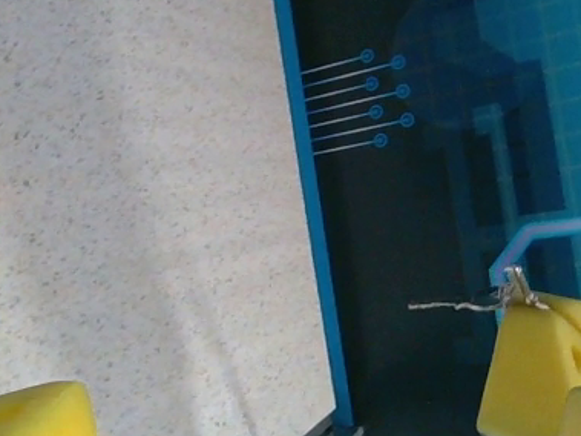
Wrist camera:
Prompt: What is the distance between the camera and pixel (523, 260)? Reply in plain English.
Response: 0.685 m.

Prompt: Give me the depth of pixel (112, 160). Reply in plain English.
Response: Depth: 0.477 m.

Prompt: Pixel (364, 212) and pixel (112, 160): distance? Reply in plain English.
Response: Just about 0.385 m.

